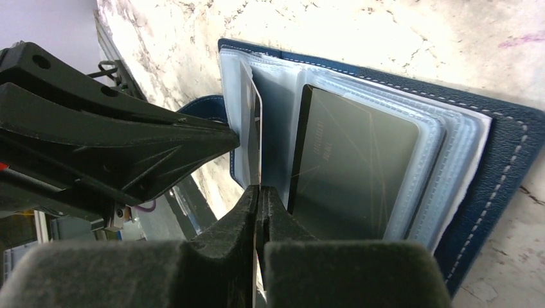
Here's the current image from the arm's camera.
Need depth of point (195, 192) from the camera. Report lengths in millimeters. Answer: 313 millimeters.
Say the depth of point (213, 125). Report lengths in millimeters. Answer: 180 millimeters.
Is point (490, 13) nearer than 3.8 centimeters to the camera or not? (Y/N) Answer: N.
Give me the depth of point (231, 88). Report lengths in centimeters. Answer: 17.9 centimeters.
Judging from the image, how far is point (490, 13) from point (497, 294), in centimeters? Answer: 8.4 centimeters.
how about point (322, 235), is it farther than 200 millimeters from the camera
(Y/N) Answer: N.
